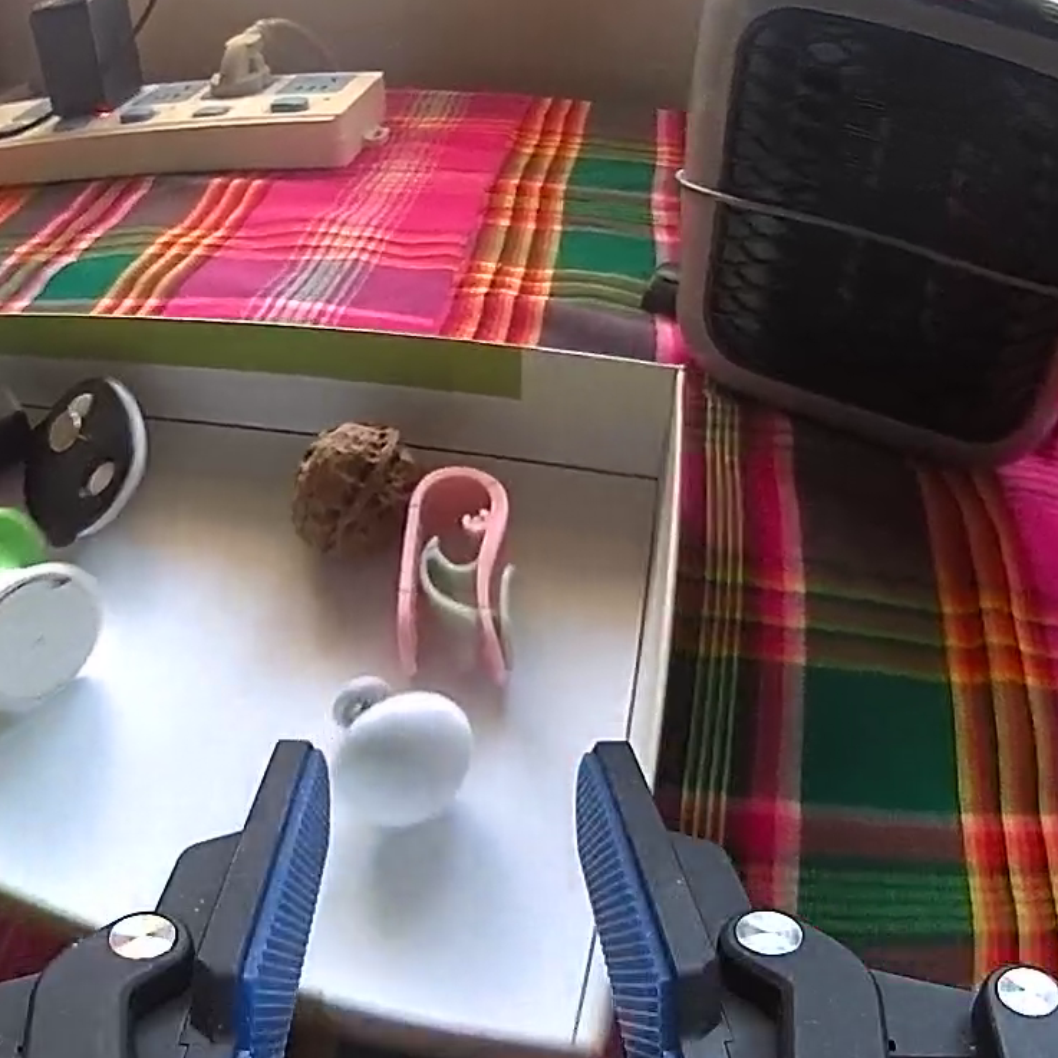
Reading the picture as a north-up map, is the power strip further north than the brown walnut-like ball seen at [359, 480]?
yes

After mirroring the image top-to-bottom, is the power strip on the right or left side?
left

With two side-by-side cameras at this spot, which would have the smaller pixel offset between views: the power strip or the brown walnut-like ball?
the power strip

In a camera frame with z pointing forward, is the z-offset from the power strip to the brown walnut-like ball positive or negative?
negative

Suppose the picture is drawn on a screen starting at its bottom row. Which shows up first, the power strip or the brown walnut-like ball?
the brown walnut-like ball

